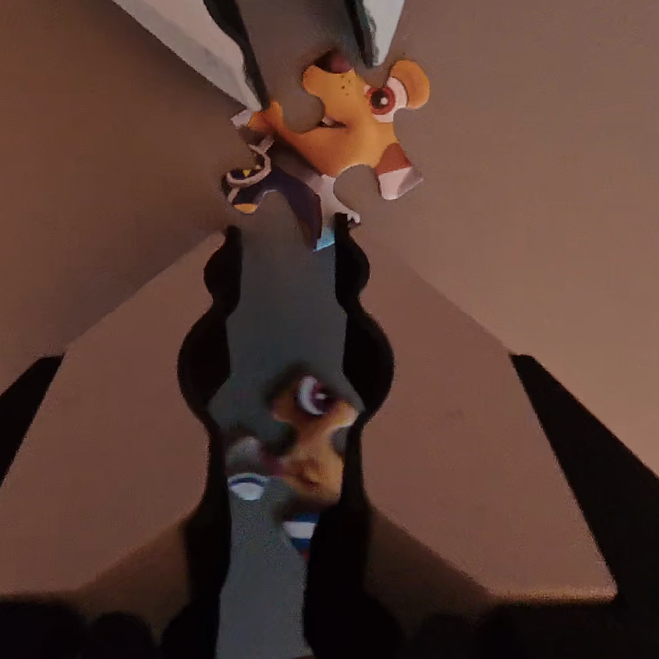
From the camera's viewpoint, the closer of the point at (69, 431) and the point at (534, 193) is the point at (69, 431).
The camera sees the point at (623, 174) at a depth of 158 millimeters.
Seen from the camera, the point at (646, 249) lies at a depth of 160 millimeters.
